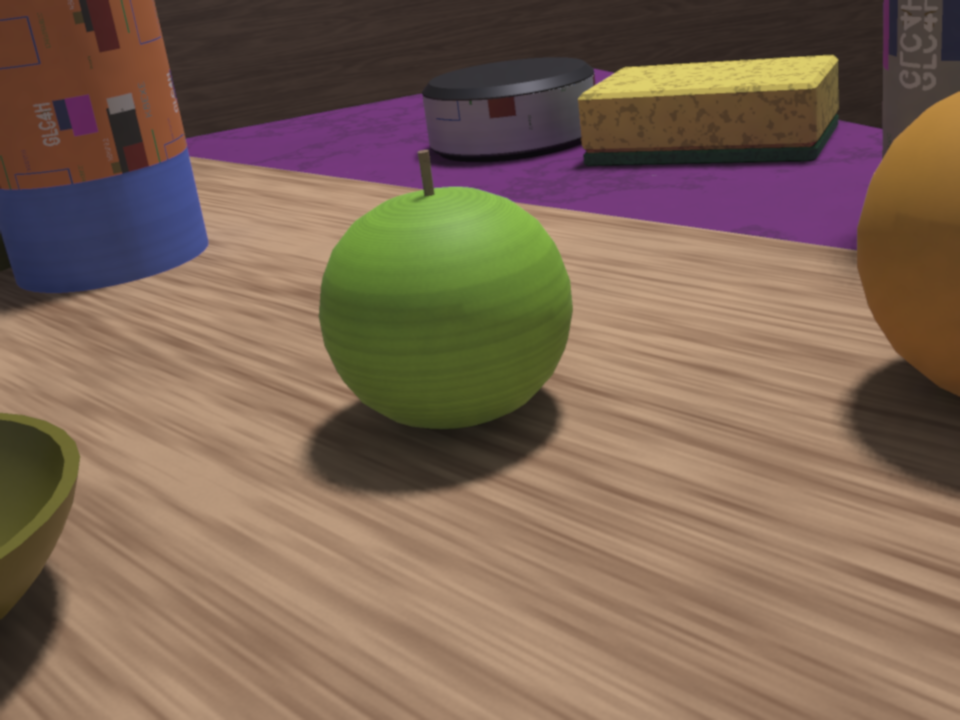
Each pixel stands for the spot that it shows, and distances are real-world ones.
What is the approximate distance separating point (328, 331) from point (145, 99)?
0.20 m

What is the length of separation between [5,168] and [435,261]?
9.31 inches

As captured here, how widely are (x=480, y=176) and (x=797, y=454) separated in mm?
296

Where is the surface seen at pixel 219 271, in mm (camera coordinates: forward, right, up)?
(422, -97, 33)

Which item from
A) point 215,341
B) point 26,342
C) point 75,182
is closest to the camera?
point 215,341

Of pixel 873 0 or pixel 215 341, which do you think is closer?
pixel 215 341

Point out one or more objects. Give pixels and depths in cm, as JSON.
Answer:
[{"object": "sponge", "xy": [711, 113], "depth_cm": 46.9}]

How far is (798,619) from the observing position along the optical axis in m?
0.19

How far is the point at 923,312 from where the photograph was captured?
0.23 m

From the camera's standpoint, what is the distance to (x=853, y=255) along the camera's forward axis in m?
0.35

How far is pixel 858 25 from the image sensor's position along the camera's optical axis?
367.1cm

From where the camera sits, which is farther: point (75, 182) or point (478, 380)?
point (75, 182)

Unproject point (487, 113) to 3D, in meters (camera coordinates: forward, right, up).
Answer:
(0.520, 0.003, 0.113)

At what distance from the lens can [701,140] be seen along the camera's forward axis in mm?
475

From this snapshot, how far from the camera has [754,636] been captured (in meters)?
0.19

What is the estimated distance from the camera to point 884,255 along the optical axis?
232 mm

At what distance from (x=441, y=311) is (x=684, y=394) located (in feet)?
0.23

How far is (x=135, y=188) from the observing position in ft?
1.37
